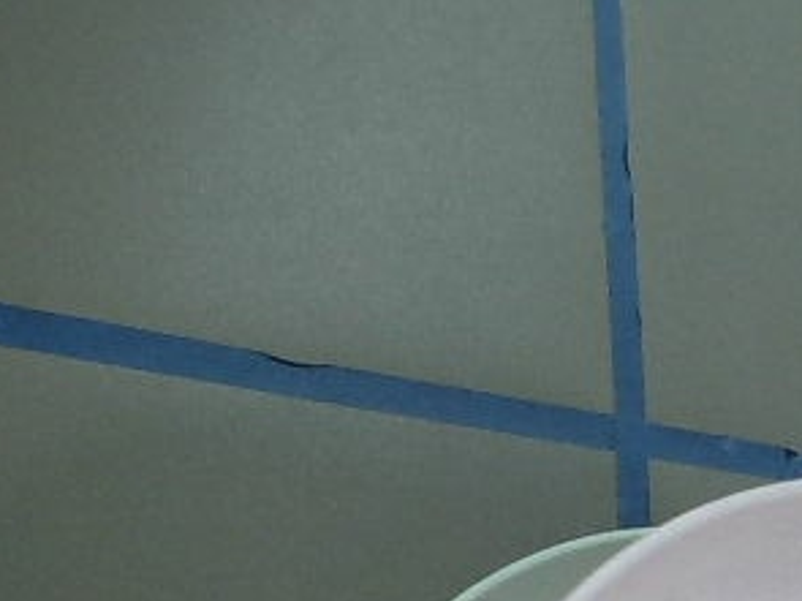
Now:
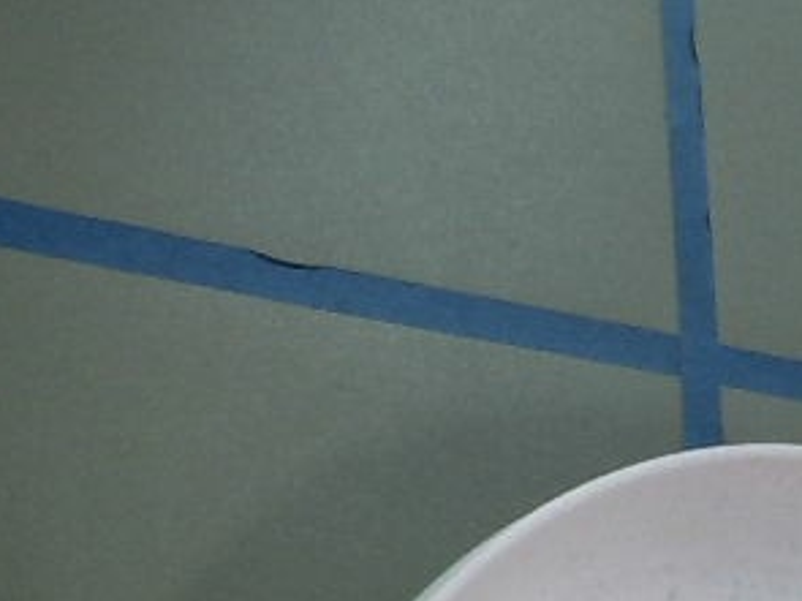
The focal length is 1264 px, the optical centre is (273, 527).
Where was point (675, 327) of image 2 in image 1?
[611, 409]
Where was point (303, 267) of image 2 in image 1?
[305, 365]
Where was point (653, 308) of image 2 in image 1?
[593, 393]
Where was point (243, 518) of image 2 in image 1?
[261, 580]
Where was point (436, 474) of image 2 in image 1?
[417, 539]
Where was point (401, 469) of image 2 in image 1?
[388, 535]
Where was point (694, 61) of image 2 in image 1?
[627, 176]
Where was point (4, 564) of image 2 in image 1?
out of view
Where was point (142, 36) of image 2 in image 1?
[167, 166]
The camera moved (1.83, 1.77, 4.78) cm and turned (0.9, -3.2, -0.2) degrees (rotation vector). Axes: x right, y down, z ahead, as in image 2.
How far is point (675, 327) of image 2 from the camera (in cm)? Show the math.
In image 1: (611, 409)
Lens distortion: small
Without the rotation = (611, 409) rotated by (-0.9, 3.2, 0.2) degrees = (688, 429)
Parallax in y = 429 - 327 = 102 px
Pixels from centre = 429 - 527 = -98 px
Depth = (focal length · move down - pixels from centre · move ahead) / parallax = (1264 · 1.77 - (-98) · 4.78) / 102 = (2237.28 - (-468.44)) / 102 = 2705.72 / 102 = 26.5 cm
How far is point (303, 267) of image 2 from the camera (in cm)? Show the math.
In image 1: (305, 365)
Lens distortion: small
Without the rotation = (305, 365) rotated by (-0.9, 3.2, 0.2) degrees = (376, 385)
Parallax in y = 385 - 267 = 118 px
Pixels from centre = 385 - 527 = -142 px
Depth = (focal length · move down - pixels from centre · move ahead) / parallax = (1264 · 1.77 - (-142) · 4.78) / 118 = (2237.28 - (-678.76)) / 118 = 2916.04 / 118 = 24.7 cm
